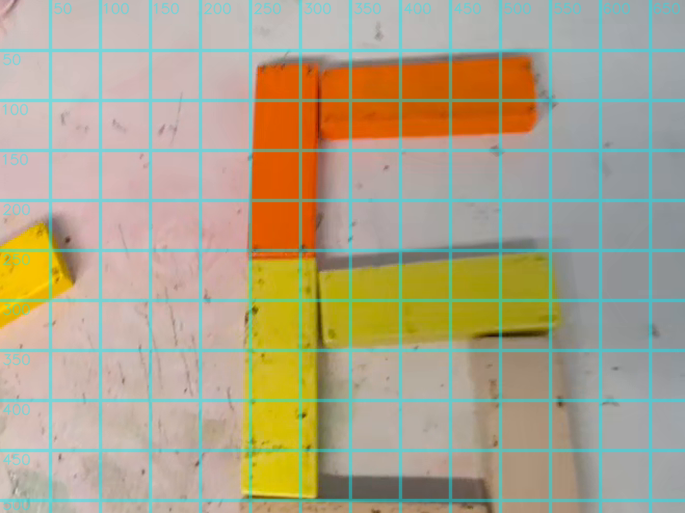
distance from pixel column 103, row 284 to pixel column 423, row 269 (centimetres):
14.2
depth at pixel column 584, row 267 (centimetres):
31.7
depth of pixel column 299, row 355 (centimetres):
28.8
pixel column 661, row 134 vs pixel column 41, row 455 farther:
pixel column 661, row 134
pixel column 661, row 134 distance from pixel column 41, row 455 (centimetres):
29.6
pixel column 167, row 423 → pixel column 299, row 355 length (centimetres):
6.4
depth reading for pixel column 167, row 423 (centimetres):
29.3
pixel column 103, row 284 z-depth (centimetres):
31.2
